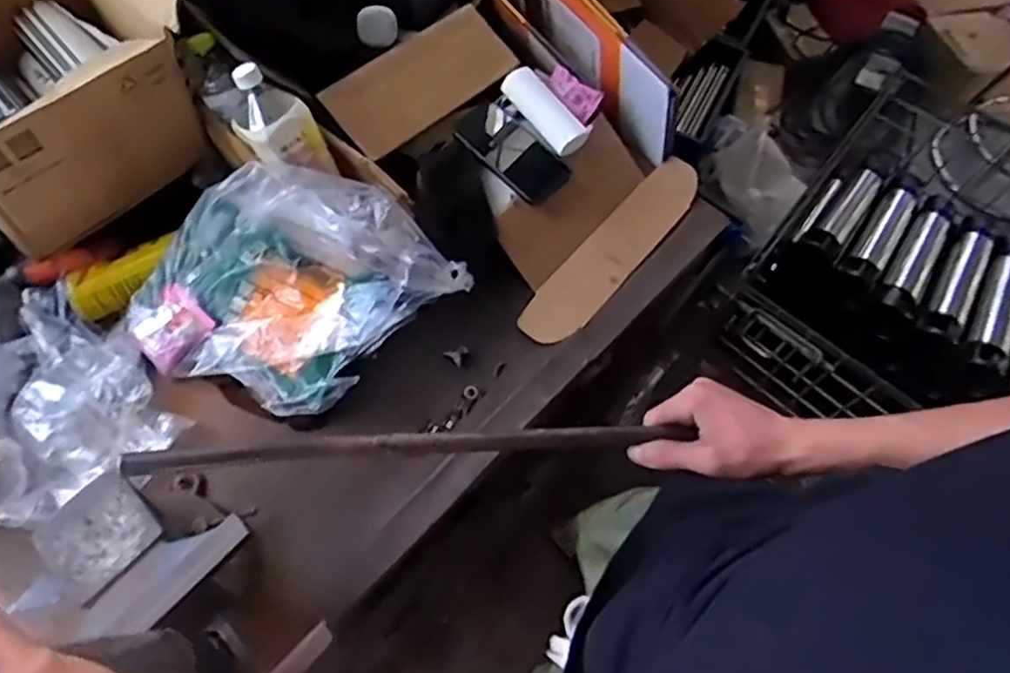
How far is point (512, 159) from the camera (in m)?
0.933
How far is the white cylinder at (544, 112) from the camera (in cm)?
95.4
